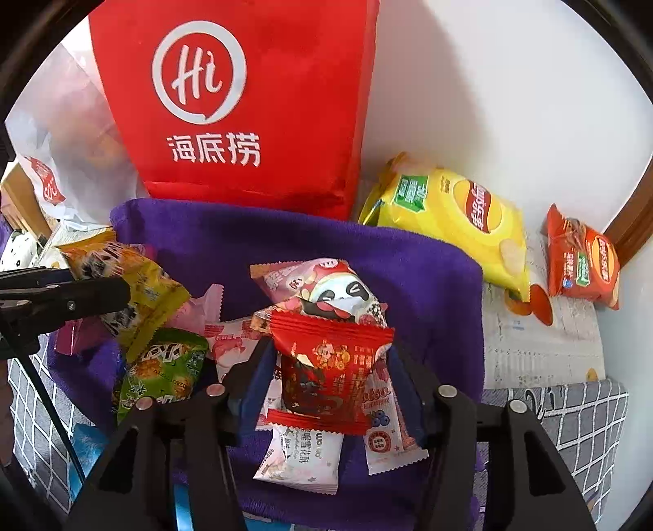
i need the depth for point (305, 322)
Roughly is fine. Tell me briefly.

Measured from the camera, point (305, 322) is 105 millimeters away.

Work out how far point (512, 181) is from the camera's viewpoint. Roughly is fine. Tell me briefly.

From the lens, point (512, 181) is about 239 millimeters away.

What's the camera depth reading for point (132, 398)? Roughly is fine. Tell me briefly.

Point (132, 398) has a depth from the camera of 94 millimeters.

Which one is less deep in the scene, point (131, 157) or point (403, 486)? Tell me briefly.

For point (131, 157) versus point (403, 486), closer to the camera is point (403, 486).

